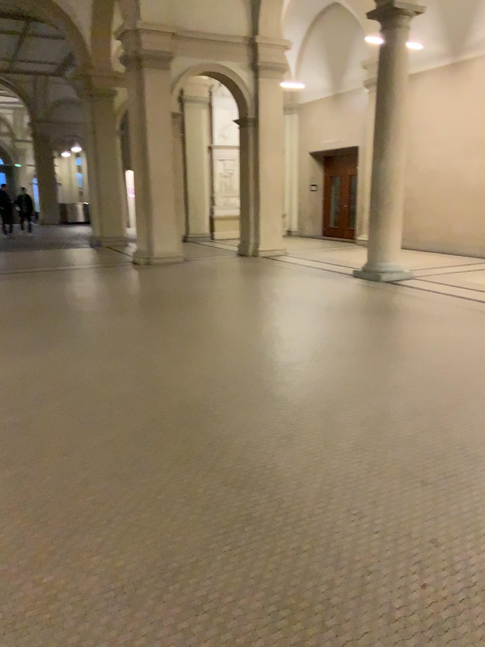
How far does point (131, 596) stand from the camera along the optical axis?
205 centimetres

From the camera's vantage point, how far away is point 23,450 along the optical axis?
325 cm

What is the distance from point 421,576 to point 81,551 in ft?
4.65

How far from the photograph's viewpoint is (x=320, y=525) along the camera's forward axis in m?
2.46

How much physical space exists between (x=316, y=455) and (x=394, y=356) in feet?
6.82

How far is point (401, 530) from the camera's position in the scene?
7.93 ft

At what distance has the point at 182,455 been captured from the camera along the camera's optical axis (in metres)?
3.14

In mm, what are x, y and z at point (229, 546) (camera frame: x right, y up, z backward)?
(-50, -996, -2330)

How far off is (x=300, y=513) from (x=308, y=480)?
311 mm

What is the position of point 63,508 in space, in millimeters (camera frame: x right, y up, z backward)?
(-874, -938, -2629)

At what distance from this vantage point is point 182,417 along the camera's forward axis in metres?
3.69

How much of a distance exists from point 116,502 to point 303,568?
100 centimetres

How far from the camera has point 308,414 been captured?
12.1 ft

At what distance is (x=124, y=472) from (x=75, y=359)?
2.27 meters

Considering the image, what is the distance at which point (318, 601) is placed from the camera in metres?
2.01

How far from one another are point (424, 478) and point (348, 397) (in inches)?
46.5

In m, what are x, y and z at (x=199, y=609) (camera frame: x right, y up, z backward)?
(-0.16, -1.08, -1.99)

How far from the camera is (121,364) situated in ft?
15.9
